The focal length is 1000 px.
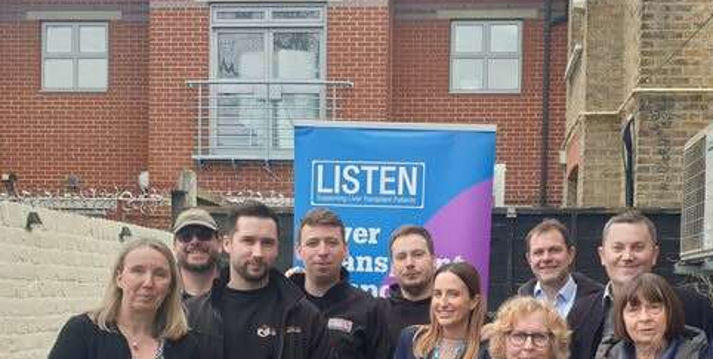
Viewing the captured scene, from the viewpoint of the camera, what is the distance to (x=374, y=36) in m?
15.8

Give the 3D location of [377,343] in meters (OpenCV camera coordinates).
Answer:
(0.10, 0.74, 4.49)

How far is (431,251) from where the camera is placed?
4.49 meters

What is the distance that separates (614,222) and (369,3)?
12.1 metres

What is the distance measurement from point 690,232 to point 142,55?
12188 millimetres

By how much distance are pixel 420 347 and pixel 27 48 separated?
14569mm

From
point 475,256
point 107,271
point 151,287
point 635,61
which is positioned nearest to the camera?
point 151,287

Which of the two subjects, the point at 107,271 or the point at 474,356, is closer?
the point at 474,356

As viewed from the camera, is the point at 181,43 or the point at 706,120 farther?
the point at 181,43

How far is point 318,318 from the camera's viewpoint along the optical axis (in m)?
4.22

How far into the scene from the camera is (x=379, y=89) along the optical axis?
15.8 meters

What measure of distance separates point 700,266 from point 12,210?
14.3ft

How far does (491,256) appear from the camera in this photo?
878cm

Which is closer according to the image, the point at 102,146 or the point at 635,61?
the point at 635,61

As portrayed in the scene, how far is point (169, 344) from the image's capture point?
3857 mm

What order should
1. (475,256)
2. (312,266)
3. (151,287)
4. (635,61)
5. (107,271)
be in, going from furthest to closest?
(635,61) → (107,271) → (475,256) → (312,266) → (151,287)

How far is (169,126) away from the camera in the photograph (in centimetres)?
1615

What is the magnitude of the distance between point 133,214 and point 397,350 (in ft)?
40.2

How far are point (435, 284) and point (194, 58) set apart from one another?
41.3ft

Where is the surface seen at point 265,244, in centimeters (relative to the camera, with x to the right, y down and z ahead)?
(-38, 27, 420)

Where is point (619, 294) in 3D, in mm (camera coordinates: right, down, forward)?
(970, 426, 3652)

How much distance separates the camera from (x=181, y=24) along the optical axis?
1605cm

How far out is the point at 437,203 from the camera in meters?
6.13
